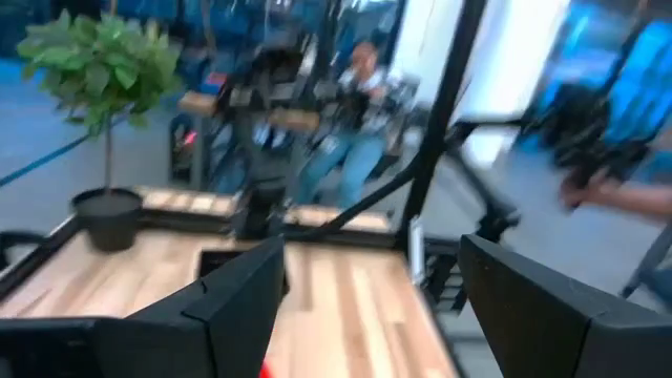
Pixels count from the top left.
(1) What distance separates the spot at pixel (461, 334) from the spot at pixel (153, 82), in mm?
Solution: The spot at pixel (153, 82) lies at a distance from the spot at pixel (461, 334) of about 1883 mm.
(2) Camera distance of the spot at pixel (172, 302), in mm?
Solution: The range from the camera to the spot at pixel (172, 302) is 64 mm.
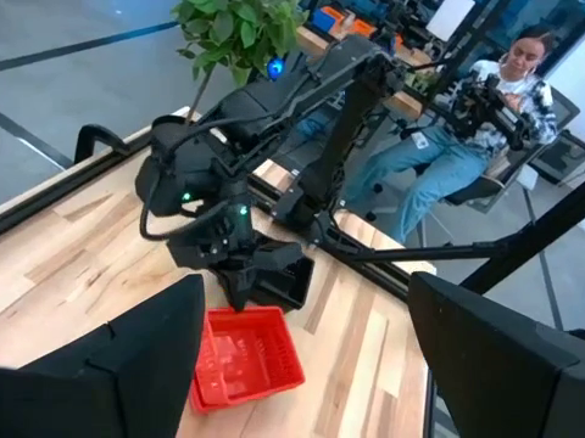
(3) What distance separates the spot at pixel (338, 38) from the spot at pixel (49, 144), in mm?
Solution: The spot at pixel (49, 144) lies at a distance from the spot at pixel (338, 38) of about 1584 mm.
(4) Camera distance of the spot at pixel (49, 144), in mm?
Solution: The range from the camera to the spot at pixel (49, 144) is 1888 mm.
